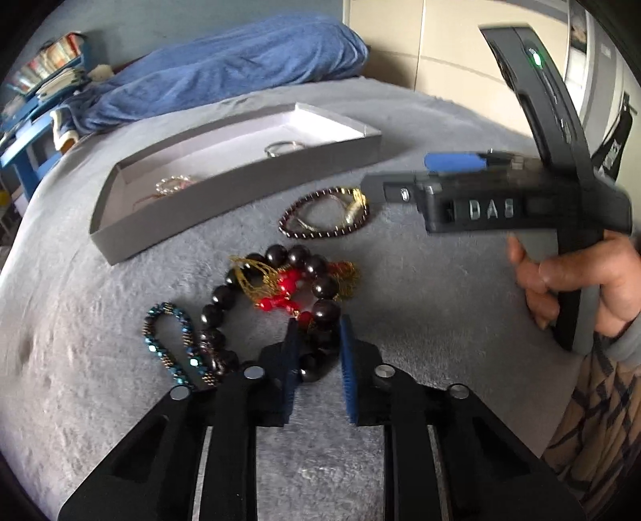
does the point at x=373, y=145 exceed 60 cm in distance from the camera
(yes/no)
no
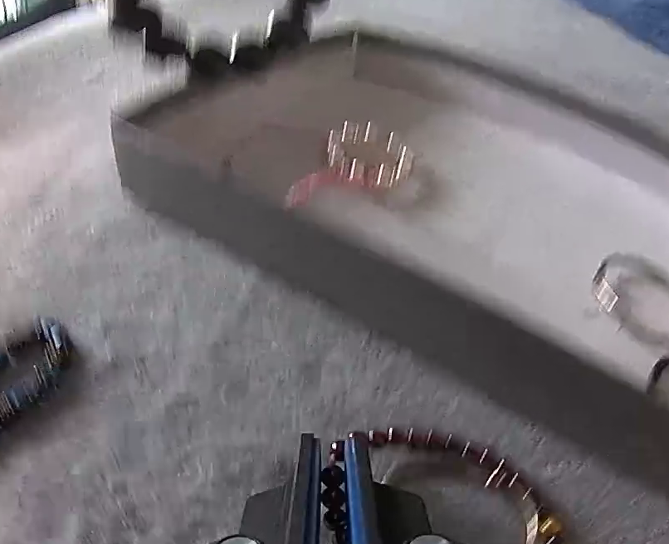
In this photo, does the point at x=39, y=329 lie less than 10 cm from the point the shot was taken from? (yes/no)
no
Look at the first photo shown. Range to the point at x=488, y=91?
80.4 cm
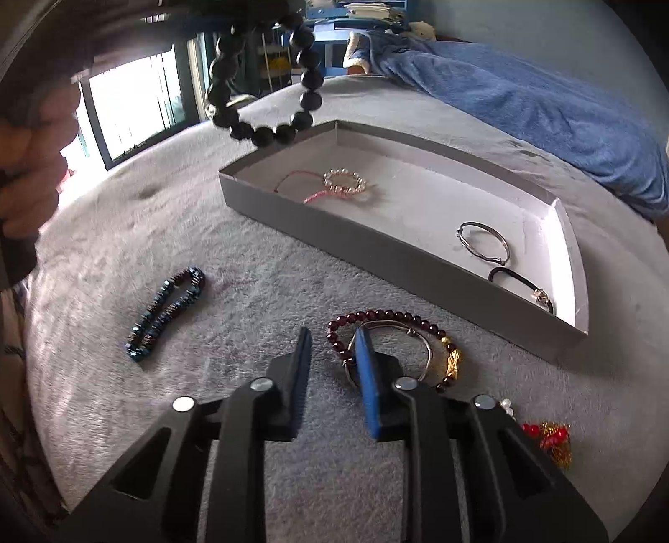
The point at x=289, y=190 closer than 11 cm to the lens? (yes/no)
no
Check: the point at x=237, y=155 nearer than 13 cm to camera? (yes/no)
no
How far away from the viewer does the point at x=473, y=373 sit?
11.9 cm
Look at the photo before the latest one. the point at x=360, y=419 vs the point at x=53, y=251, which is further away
the point at x=53, y=251
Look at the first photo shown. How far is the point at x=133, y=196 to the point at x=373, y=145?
28.1 cm
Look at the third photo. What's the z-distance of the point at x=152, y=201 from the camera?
24.0 cm
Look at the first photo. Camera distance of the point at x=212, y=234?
17.6 cm
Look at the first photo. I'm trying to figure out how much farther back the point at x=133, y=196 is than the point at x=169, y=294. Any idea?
8.4 cm
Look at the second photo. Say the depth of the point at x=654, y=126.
34.5 cm
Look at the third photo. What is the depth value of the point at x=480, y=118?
63.1 cm
